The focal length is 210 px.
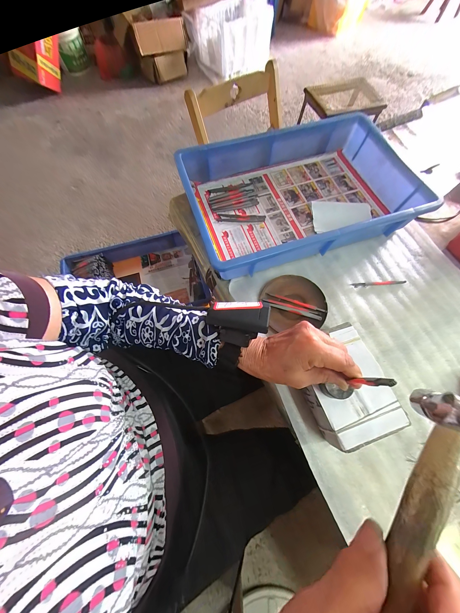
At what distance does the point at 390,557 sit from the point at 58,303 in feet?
1.00

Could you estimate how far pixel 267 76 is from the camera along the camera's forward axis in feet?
2.25

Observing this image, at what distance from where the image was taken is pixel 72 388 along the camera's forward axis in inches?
7.26

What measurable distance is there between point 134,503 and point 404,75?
9.154 ft

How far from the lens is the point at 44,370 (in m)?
0.17

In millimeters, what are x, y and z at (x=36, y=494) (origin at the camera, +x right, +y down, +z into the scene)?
(-131, 127, 141)

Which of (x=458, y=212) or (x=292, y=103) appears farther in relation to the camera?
(x=292, y=103)

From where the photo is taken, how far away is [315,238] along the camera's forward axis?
1.116 feet

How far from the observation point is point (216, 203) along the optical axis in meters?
0.46

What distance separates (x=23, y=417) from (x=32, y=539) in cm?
7.4

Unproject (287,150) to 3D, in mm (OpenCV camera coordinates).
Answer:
(129, -353, 471)

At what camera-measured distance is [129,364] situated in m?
0.34

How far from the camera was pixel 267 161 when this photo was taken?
1.575ft

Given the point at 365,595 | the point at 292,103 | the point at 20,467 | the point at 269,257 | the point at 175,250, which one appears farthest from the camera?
the point at 292,103

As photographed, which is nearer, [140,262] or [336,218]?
[336,218]

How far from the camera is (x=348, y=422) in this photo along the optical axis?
0.27 meters

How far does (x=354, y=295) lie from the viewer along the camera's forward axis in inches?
15.20

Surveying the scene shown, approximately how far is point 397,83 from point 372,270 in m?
2.19

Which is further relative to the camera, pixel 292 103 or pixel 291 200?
pixel 292 103

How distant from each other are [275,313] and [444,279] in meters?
0.34

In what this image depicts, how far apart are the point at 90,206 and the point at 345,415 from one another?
1.52 meters

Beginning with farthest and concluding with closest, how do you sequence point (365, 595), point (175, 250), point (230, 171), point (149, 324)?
point (175, 250), point (230, 171), point (149, 324), point (365, 595)

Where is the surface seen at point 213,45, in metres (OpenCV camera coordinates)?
(-0.122, -1.961, 1.565)
